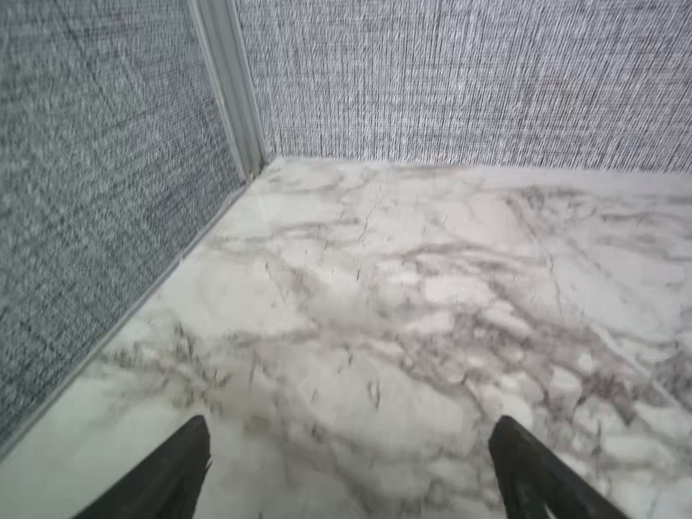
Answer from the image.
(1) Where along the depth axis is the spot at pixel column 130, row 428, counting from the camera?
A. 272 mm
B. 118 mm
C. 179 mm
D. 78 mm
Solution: C
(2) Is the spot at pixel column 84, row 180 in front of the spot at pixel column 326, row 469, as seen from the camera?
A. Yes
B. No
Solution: B
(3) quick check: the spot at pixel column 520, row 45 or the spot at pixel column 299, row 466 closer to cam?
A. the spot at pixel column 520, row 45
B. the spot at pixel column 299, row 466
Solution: B
